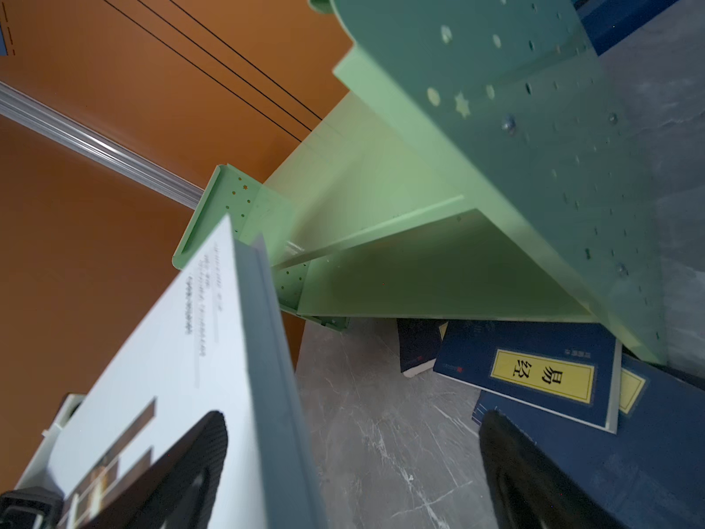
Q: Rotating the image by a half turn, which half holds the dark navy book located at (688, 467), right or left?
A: Left.
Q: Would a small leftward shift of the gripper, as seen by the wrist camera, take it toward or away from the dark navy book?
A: Away from.
